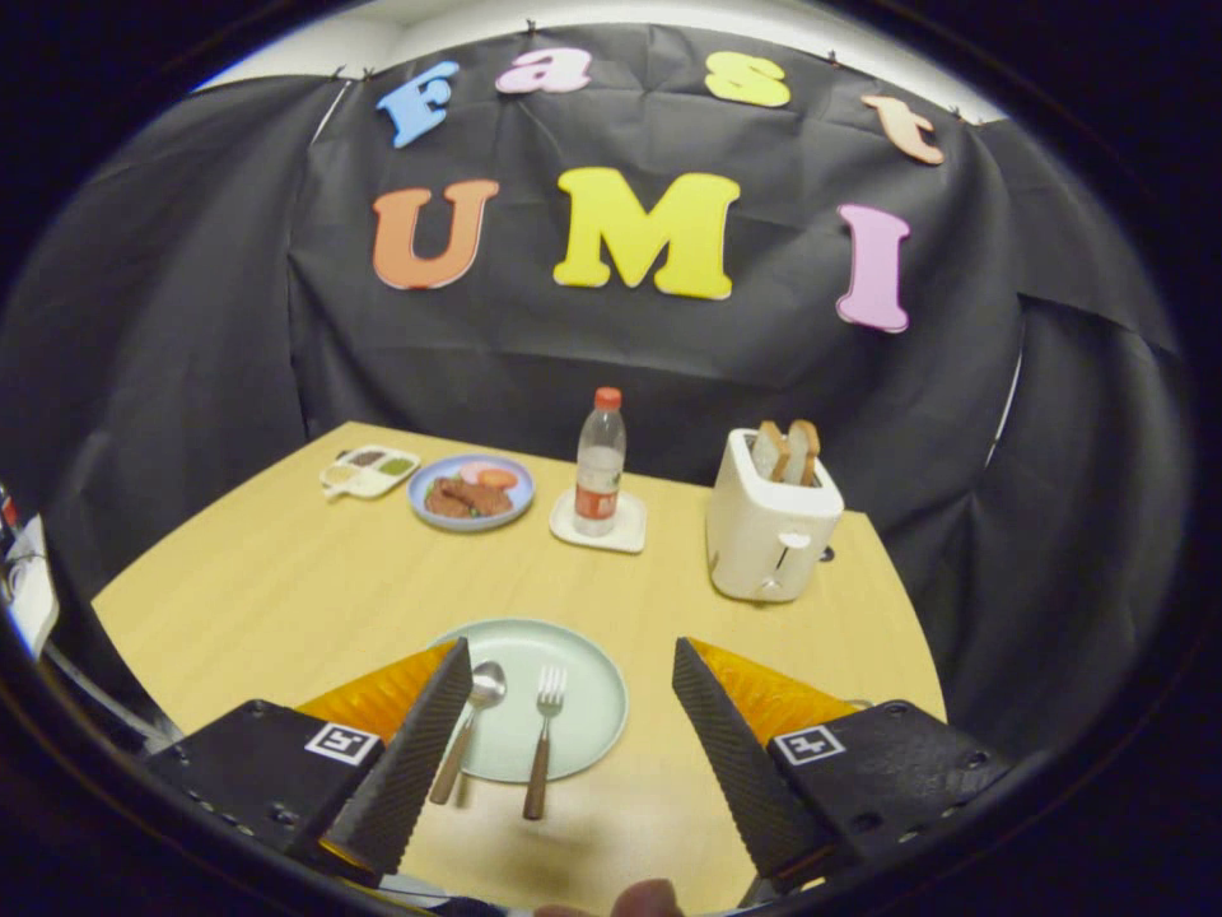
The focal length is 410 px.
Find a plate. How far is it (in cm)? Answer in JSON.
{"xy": [447, 469], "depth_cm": 67.2}
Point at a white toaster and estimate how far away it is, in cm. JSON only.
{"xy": [769, 520], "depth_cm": 40.0}
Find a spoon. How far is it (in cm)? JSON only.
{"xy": [486, 696], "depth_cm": 31.2}
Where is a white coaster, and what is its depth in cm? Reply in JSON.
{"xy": [628, 536], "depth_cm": 57.4}
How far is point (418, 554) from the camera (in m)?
0.501
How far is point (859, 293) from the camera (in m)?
0.570
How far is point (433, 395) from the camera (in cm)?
88.1
